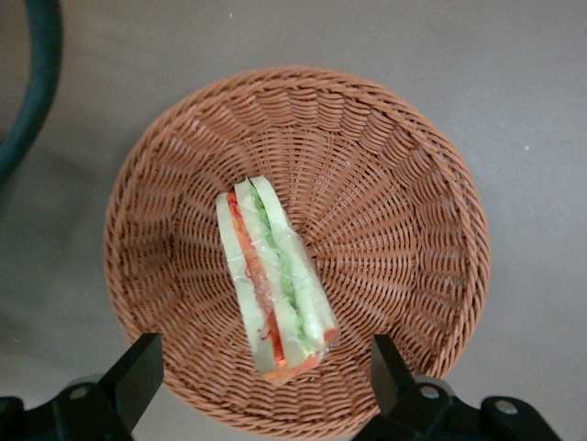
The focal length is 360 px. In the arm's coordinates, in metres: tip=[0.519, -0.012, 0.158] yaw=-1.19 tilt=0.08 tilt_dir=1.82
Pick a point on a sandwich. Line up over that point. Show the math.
Sandwich: at (272, 280)
Where the gripper would land: (282, 299)
Offset right in the picture ≈ -0.007 m
Offset up in the picture ≈ 0.008 m
Picture right, in the arm's axes = (cos(yaw), sin(yaw)) = (cos(-1.19), sin(-1.19)) = (0.372, -0.928)
Picture up, in the arm's axes = (-sin(yaw), cos(yaw)) = (0.928, 0.372)
Move = offset right · picture right + offset up · picture up = -0.007 · (0.372, -0.928) + 0.008 · (0.928, 0.372) = (0.005, 0.009) m
New position = tip + move = (0.519, -0.012) + (0.005, 0.009) = (0.524, -0.003) m
Length of the move = √(0.005² + 0.009²) = 0.010 m
Already lined up (within 0.02 m)? 0.010 < 0.02, so yes
